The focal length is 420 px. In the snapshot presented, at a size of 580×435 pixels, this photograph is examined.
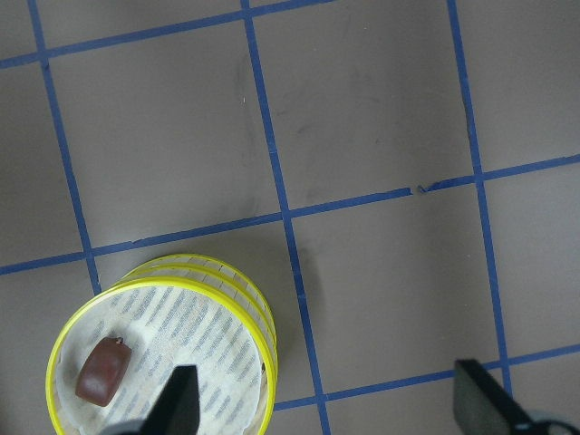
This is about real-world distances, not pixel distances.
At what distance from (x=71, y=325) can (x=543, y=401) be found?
567 millimetres

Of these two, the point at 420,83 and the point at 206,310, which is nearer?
the point at 206,310

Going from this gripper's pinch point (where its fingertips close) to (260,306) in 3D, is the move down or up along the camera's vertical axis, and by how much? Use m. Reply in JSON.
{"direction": "down", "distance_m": 0.045}

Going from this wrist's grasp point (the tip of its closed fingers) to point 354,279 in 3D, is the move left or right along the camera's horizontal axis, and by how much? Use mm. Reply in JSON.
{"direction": "right", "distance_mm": 62}

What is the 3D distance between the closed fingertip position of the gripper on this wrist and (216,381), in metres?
0.31

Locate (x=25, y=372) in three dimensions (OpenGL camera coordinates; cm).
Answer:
(-33.8, -19.8, -52.2)

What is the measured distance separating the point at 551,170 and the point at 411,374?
1.001 feet

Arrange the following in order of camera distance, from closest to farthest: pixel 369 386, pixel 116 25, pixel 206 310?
pixel 206 310
pixel 116 25
pixel 369 386

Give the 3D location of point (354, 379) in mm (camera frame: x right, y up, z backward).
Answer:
(75, -209, -531)

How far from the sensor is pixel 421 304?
20.55 inches

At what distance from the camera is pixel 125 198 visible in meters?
0.50

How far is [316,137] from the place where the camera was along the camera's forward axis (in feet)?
1.64

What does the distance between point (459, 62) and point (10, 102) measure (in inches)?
20.91

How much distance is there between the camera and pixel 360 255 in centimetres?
51.5

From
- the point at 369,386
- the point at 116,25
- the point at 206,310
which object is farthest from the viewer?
the point at 369,386

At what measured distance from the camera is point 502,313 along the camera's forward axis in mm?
524

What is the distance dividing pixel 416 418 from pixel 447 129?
0.37 metres

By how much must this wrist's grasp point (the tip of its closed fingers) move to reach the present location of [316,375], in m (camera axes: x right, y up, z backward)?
(0.016, -0.143, -0.370)

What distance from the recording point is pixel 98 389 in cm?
39.9

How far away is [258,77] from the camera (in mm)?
491

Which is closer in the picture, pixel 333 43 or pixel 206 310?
pixel 206 310

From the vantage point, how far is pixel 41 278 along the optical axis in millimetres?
511

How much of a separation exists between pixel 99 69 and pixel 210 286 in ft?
0.96

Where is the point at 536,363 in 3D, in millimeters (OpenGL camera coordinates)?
(308, -190, -532)

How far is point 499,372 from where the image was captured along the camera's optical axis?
53.2cm

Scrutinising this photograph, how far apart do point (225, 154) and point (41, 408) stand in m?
0.40

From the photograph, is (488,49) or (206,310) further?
(488,49)
